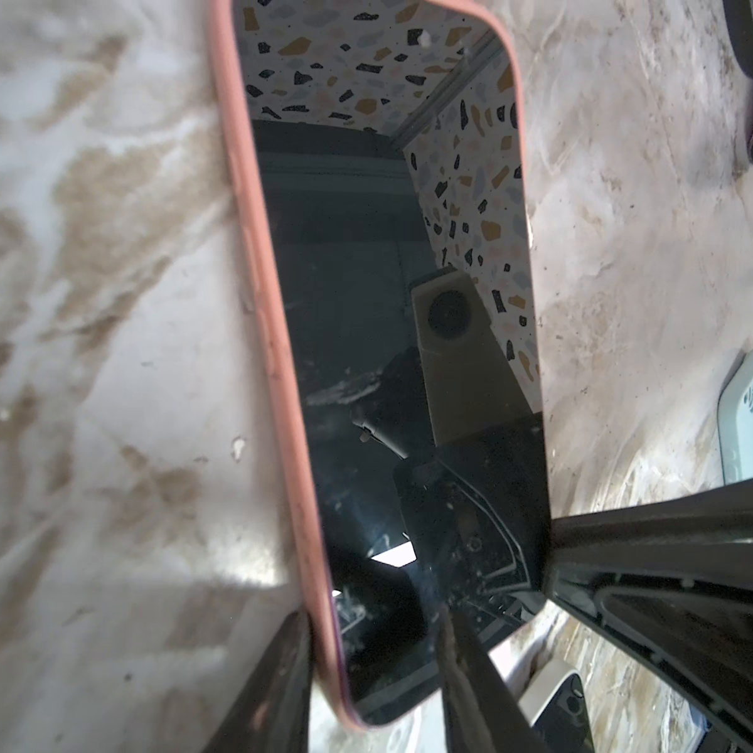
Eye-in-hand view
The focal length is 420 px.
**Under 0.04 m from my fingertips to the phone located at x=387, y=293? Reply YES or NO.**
NO

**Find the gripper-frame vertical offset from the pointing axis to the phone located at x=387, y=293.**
0.062 m up

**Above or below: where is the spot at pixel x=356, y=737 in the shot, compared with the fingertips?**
below

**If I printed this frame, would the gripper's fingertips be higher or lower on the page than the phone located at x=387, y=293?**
lower

